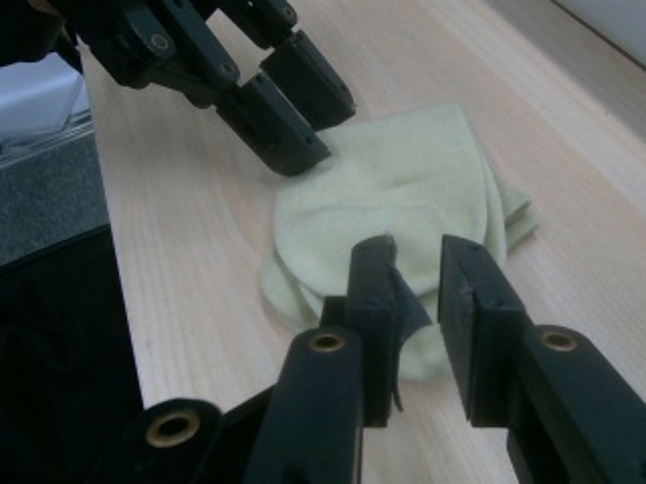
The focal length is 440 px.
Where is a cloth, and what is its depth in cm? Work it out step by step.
Position in the image: (406, 184)
Edge pixels: (276, 307), (478, 146)
Size in pixels = sqrt((478 - 276)^2 + (307 - 146)^2) = 258 px
Real size ≈ 9.4 cm
Distance = focal length * real size / size in pixels = 440 * 9.4 / 258 = 16.0 cm
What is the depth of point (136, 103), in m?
0.23
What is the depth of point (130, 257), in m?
0.17
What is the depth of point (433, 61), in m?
0.23
